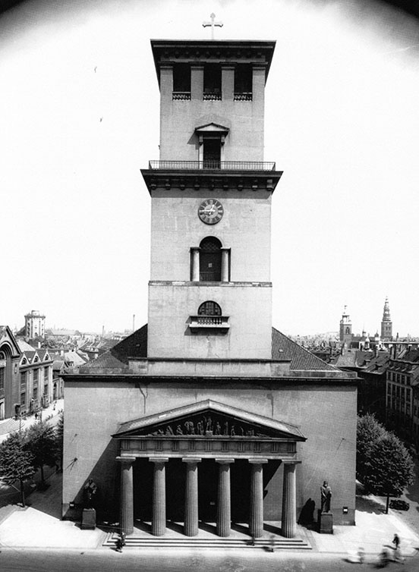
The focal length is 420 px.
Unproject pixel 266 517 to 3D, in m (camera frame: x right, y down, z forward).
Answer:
(3.66, 14.81, 26.94)

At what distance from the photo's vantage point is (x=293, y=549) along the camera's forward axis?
23750 millimetres

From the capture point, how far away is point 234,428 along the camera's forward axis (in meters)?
24.9

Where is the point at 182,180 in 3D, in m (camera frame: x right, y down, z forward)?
(-1.79, -7.00, 28.08)

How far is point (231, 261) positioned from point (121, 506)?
1658 cm

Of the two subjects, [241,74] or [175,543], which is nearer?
[175,543]

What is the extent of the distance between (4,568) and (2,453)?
365 inches

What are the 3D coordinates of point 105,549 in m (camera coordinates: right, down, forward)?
(-5.82, 14.72, 23.53)

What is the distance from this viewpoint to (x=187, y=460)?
24.6 meters

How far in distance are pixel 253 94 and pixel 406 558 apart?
29.6m

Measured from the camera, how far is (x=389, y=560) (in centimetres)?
2294

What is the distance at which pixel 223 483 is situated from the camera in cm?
2466

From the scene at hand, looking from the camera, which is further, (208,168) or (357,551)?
(208,168)

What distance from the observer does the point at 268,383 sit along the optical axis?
1072 inches

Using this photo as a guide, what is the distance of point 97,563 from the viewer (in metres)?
22.2

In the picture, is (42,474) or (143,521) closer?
(143,521)

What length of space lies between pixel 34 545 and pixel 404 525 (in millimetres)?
23107

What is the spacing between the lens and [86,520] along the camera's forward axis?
84.6 ft

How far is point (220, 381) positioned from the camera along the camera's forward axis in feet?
89.0

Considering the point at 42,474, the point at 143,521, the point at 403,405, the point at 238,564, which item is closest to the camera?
the point at 238,564

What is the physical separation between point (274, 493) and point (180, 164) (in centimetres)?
2247

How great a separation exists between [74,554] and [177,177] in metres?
23.0

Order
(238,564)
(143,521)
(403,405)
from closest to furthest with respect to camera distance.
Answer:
1. (238,564)
2. (143,521)
3. (403,405)
